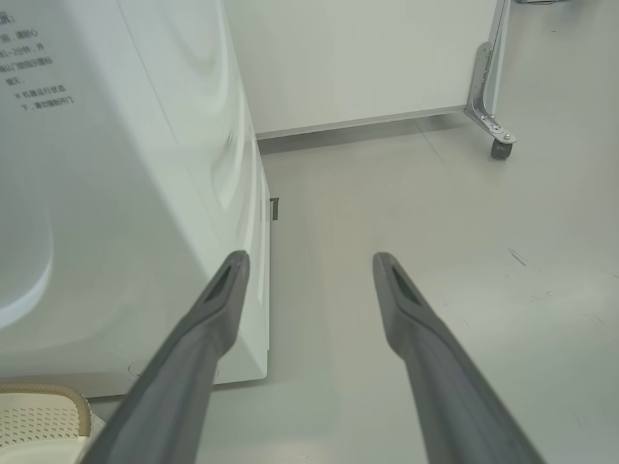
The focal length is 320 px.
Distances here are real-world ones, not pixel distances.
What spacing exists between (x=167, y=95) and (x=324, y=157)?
0.658 metres

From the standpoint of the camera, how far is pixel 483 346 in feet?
1.495

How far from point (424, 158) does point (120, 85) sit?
755 millimetres

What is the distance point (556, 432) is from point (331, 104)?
0.729 metres

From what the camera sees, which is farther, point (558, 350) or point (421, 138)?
point (421, 138)

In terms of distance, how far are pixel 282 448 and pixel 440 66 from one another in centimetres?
84.0

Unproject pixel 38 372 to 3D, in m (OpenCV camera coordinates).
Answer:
(-0.317, 0.165, 0.346)

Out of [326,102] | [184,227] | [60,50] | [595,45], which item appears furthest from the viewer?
[595,45]

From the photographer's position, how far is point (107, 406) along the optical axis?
0.425m

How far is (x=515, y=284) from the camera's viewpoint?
523mm

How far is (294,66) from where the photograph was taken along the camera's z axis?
0.710m

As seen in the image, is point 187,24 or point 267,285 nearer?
point 187,24

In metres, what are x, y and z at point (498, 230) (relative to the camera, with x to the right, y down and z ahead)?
(0.355, -0.003, 0.608)

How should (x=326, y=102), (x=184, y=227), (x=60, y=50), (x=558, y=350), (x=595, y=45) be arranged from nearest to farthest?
(x=60, y=50), (x=184, y=227), (x=558, y=350), (x=326, y=102), (x=595, y=45)

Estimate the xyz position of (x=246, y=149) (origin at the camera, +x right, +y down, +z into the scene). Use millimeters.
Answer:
(-99, -128, 490)

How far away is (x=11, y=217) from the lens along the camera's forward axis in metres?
0.215

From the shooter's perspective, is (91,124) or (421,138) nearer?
(91,124)

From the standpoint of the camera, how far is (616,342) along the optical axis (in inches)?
17.31

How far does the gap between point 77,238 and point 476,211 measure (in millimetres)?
664

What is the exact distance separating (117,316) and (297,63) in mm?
641

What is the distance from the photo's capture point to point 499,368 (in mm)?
432

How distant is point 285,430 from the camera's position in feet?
1.313

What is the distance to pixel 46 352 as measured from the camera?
1.038 feet
